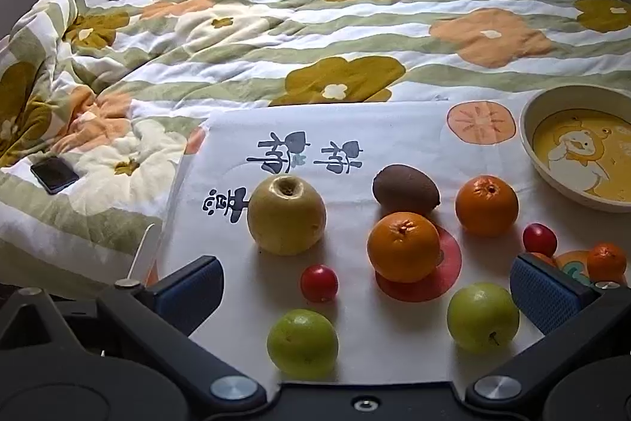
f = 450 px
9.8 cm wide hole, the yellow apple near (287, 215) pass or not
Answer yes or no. yes
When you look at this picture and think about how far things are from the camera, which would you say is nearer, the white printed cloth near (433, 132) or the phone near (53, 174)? white printed cloth
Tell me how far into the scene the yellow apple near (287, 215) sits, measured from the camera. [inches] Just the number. 15.0
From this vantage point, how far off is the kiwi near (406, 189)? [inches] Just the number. 16.6
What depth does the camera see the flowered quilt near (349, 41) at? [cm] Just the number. 105.5
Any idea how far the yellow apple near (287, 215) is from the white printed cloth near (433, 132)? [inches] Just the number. 8.6
